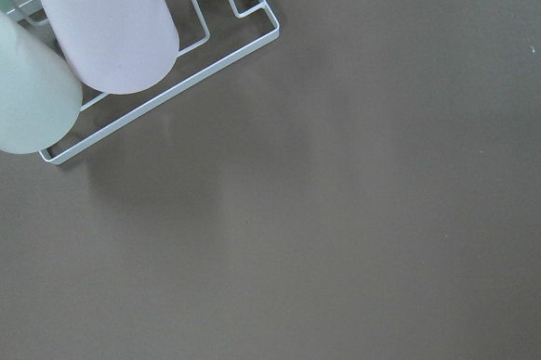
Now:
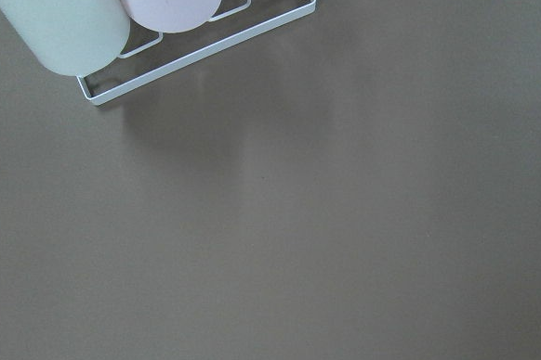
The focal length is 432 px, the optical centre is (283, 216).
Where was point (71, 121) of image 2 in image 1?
[32, 184]
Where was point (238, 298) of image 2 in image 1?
[235, 351]
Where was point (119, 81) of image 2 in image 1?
[78, 135]
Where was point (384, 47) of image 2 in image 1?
[356, 68]
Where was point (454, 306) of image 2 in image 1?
[455, 332]
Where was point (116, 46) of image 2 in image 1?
[69, 114]
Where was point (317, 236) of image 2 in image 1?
[309, 276]
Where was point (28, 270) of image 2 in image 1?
[10, 350]
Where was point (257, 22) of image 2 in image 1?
[219, 55]
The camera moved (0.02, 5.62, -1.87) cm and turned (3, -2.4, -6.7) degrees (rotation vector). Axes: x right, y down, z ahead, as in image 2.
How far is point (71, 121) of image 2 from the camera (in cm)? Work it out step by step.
Same point in image 1: (32, 184)
Lens distortion: small
Without the rotation = (32, 184) rotated by (-3, 2.4, 6.7) degrees = (61, 180)
Shift in y = 180 - 121 = 59 px
Pixels from centre = 180 - 216 = -36 px
Depth = (focal length * move down - pixels from centre * move ahead) / shift = (432 * 5.62 - (-36) * (-1.87)) / 59 = (2427.84 - 67.32) / 59 = 2360.52 / 59 = 40.0 cm
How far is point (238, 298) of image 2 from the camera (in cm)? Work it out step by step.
Same point in image 1: (235, 351)
Lens distortion: small
Without the rotation = (235, 351) rotated by (-3, 2.4, 6.7) degrees = (236, 370)
Shift in y = 370 - 298 = 72 px
Pixels from centre = 370 - 216 = 154 px
Depth = (focal length * move down - pixels from centre * move ahead) / shift = (432 * 5.62 - 154 * (-1.87)) / 72 = (2427.84 - (-287.98)) / 72 = 2715.82 / 72 = 37.7 cm
